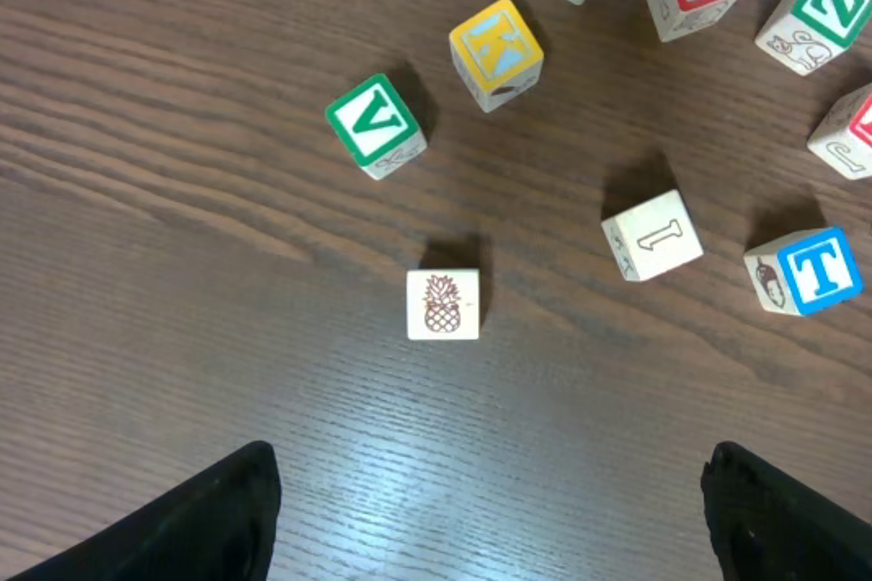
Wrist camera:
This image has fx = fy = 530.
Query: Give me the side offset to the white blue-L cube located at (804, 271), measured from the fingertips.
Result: 135 mm right
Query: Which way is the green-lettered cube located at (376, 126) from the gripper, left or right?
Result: Left
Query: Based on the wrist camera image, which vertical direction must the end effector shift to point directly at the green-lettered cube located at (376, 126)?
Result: Up
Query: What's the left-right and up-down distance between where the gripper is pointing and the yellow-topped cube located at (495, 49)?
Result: 4 mm right, then 65 mm up
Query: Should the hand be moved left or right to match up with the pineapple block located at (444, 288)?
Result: Left
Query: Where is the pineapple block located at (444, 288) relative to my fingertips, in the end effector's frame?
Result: 17 mm left, then 26 mm down, then 130 mm forward
